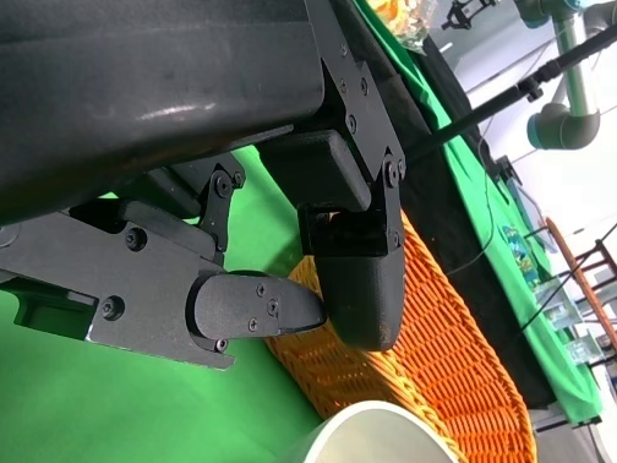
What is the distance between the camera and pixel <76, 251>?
Approx. 9.2 cm.
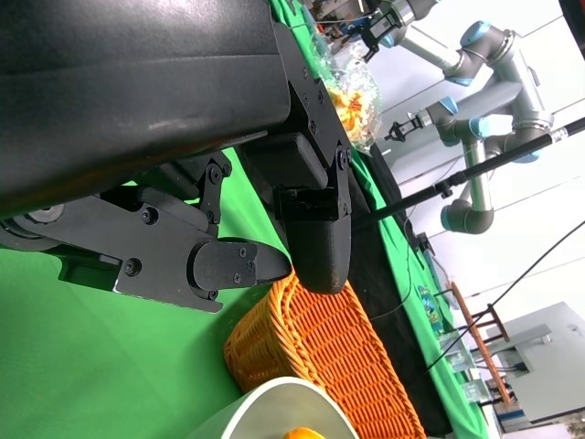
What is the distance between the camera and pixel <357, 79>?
Approx. 81.2 cm.
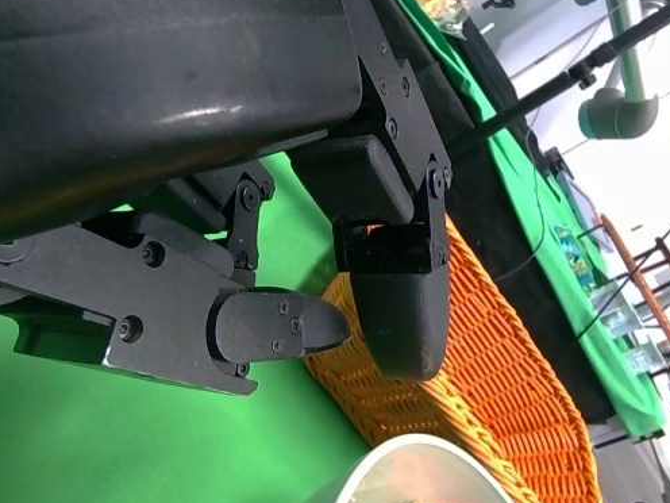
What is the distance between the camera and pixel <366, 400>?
Approx. 32.3 cm.
